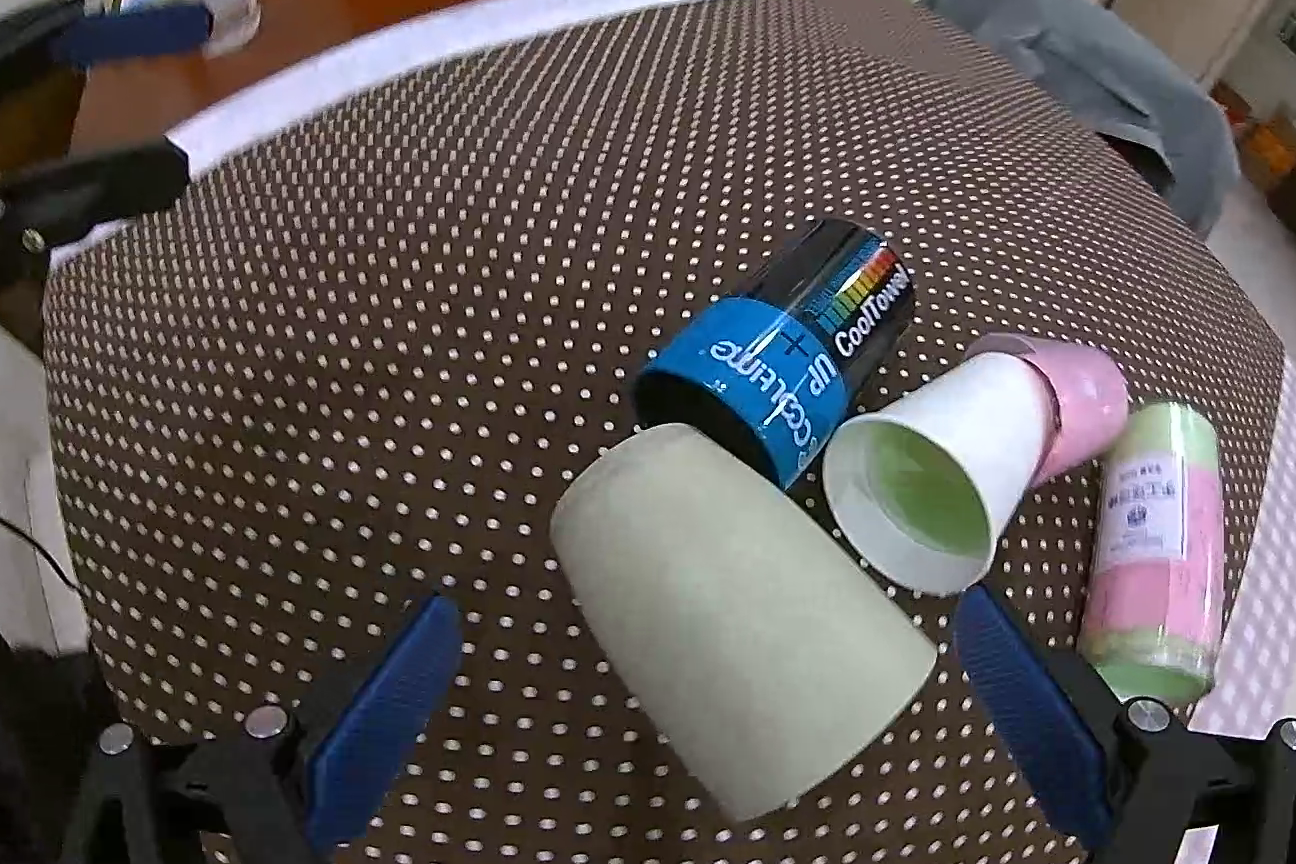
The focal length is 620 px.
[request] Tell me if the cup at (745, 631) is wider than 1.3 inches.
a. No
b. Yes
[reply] b
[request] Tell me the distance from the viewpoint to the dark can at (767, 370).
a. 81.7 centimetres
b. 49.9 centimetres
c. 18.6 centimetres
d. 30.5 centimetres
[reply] c
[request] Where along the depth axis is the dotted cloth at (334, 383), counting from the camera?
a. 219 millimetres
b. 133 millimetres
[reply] a
